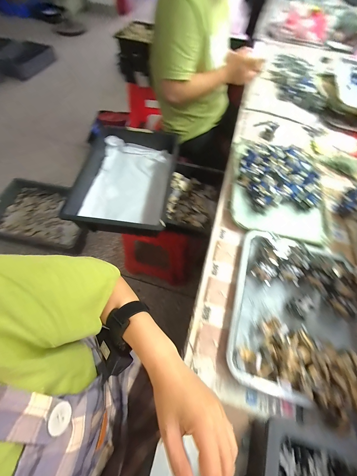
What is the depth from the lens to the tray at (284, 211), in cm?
54.7
